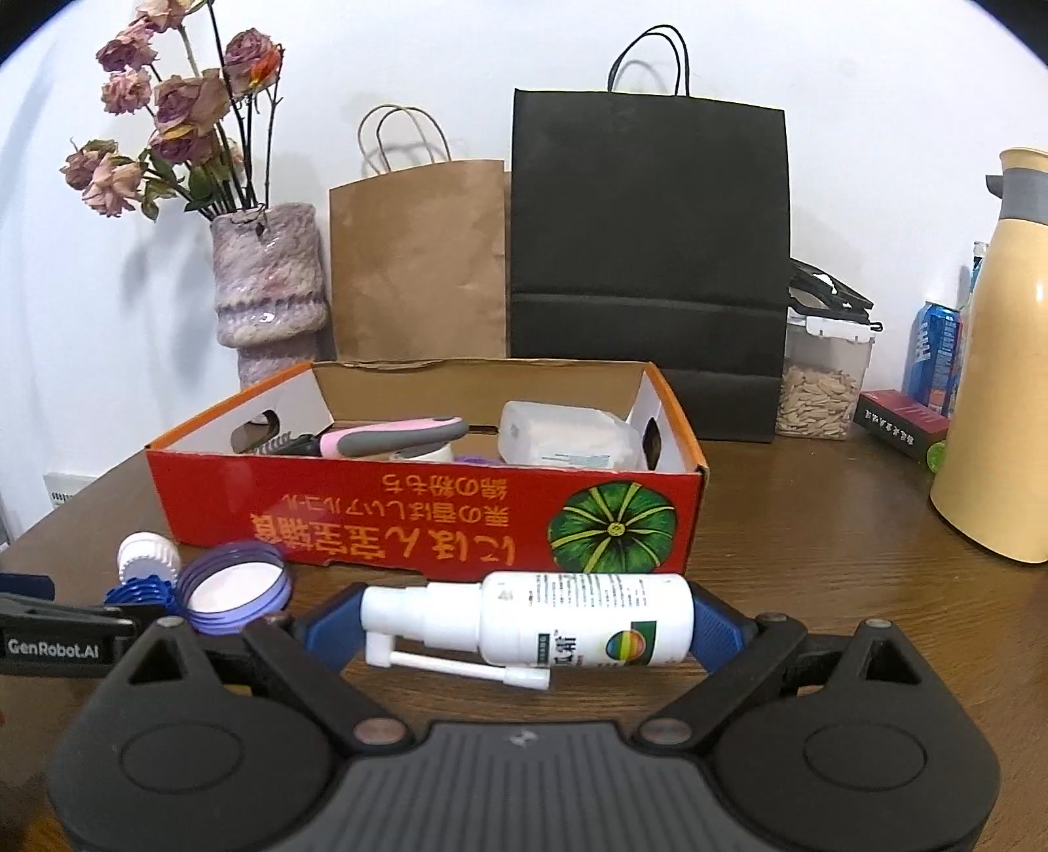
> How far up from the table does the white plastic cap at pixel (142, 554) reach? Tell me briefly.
I'd say 4.1 cm.
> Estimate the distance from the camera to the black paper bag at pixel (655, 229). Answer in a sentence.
The camera is 37.8 cm from the black paper bag at pixel (655, 229).
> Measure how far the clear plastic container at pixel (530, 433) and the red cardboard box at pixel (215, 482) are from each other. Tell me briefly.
About 20.4 cm, straight-line.
